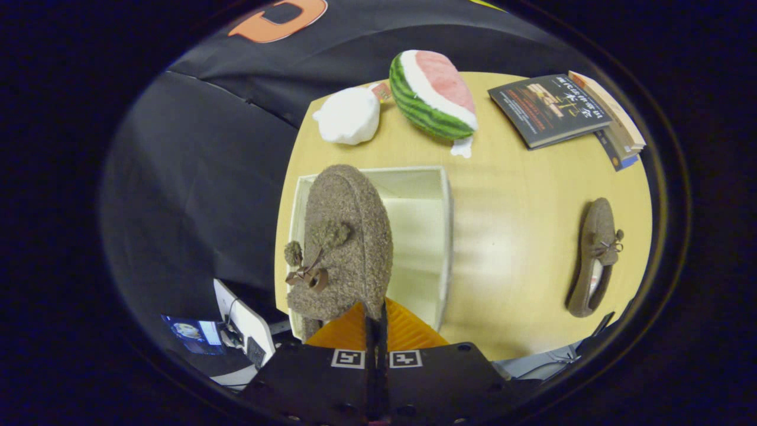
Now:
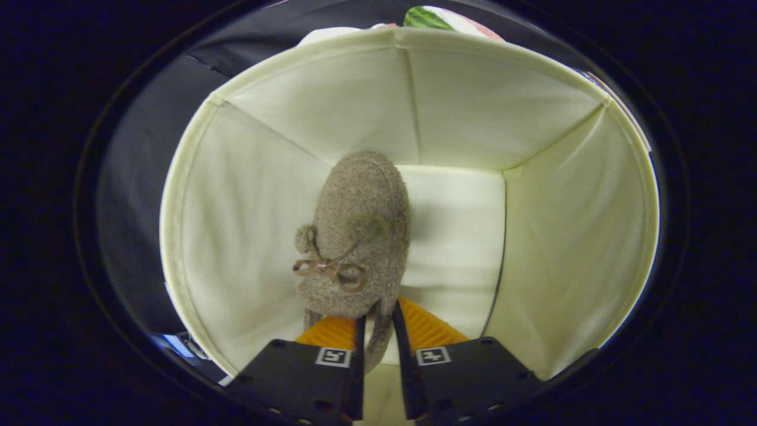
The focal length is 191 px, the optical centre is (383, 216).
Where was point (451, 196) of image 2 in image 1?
[418, 215]
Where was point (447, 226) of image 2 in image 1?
[415, 232]
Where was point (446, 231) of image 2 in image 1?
[415, 234]
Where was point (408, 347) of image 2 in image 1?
on the gripper
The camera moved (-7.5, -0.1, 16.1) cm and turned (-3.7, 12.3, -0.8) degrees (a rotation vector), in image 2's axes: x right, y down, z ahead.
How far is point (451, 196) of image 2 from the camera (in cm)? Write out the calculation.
Same point in image 1: (418, 215)
Lens distortion: small
Corrected for the turn = (418, 215) rotated by (3.7, -12.3, 0.8) degrees = (377, 203)
Shift in x = 377 − 451 = -74 px
Pixels from centre = 377 − 383 = -6 px
Depth = (focal length × move right − pixels from centre × move ahead) ÷ shift = (191 × (-7.5) − (-6) × 16.1) ÷ (-74) = (-1432.5 − (-96.6)) ÷ (-74) = -1335.9 ÷ (-74) = 18.1 cm
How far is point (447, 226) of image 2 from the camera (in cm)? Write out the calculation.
Same point in image 1: (415, 232)
Lens distortion: small
Corrected for the turn = (415, 232) rotated by (3.7, -12.3, 0.8) degrees = (374, 220)
Shift in x = 374 − 447 = -73 px
Pixels from centre = 374 − 383 = -9 px
Depth = (focal length × move right − pixels from centre × move ahead) ÷ shift = (191 × (-7.5) − (-9) × 16.1) ÷ (-73) = (-1432.5 − (-144.9)) ÷ (-73) = -1287.6 ÷ (-73) = 17.6 cm
